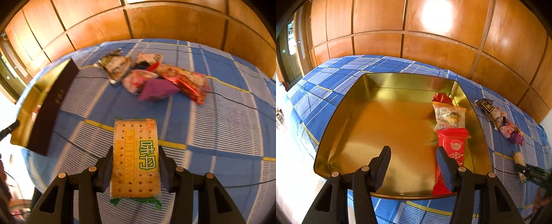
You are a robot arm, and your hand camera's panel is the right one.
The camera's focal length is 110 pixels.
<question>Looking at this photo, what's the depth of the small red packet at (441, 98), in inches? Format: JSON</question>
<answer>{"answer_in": 9.6}</answer>
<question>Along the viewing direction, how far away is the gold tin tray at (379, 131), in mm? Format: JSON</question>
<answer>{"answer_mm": 212}</answer>
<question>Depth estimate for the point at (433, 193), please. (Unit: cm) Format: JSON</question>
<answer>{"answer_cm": 14.0}</answer>
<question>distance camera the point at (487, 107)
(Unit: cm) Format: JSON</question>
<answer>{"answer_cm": 27.2}</answer>
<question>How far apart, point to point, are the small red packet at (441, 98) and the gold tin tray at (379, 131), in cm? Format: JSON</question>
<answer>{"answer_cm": 16.0}</answer>
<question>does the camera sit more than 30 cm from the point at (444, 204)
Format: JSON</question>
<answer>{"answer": false}</answer>
